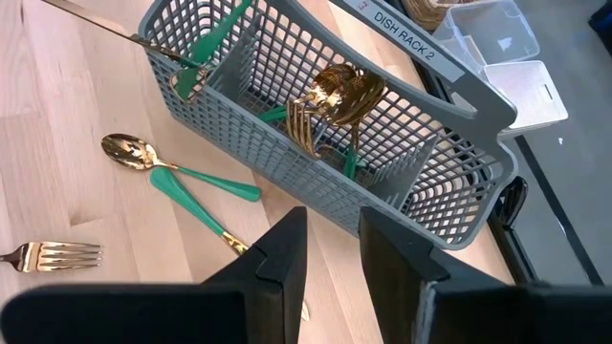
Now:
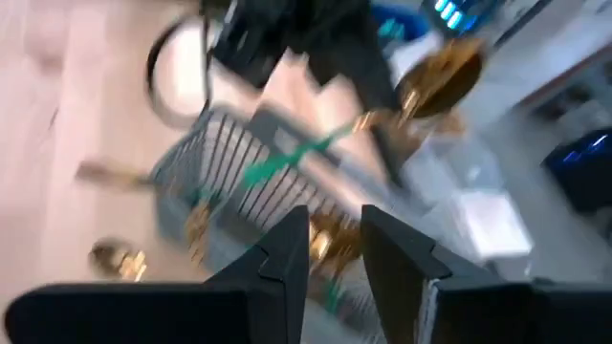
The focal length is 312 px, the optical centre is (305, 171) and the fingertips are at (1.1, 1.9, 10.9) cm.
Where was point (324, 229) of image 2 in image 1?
[335, 90]
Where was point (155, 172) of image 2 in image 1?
[143, 27]
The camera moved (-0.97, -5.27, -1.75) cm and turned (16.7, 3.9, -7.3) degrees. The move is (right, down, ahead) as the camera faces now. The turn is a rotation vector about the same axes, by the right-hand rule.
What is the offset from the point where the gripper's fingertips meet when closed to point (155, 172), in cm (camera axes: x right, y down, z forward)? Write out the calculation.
In image 1: (143, 27)
Lens distortion: small
Without the rotation = (143, 27) rotated by (-16.7, -3.9, 7.3) degrees = (145, 105)
Shift in y = 105 - 172 = -67 px
Pixels from centre = 105 - 171 = -66 px
Depth = (focal length × move down - pixels from centre × move ahead) / shift = (312 × (-5.27) - (-66) × (-1.75)) / (-67) = (-1644.24 - 115.5) / (-67) = -1759.74 / (-67) = 26.3 cm
Right of the camera ≈ -12.8 cm
Down from the camera ≈ 0.1 cm
From the fingertips = (right, down, depth) - fingertips = (-12.8, 0.1, 26.3) - (1.1, 1.9, 10.9) = (-13.9, -1.8, 15.4) cm
Between the fingers? no
